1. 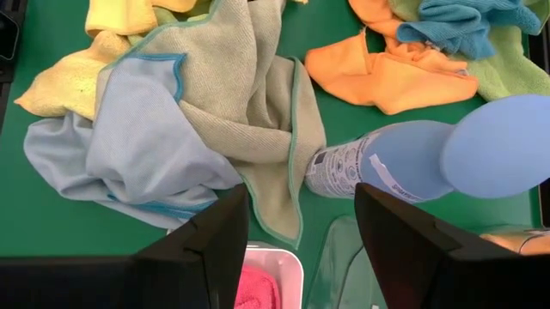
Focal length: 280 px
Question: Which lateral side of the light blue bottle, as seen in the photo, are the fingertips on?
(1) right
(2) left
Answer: 2

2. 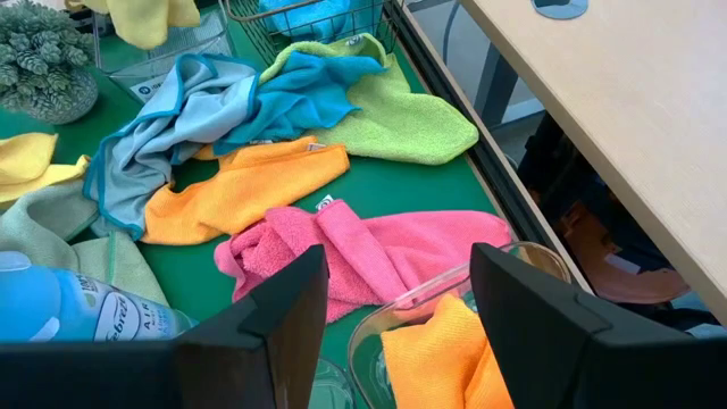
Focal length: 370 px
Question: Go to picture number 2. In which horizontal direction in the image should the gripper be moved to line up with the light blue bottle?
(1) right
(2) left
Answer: 2

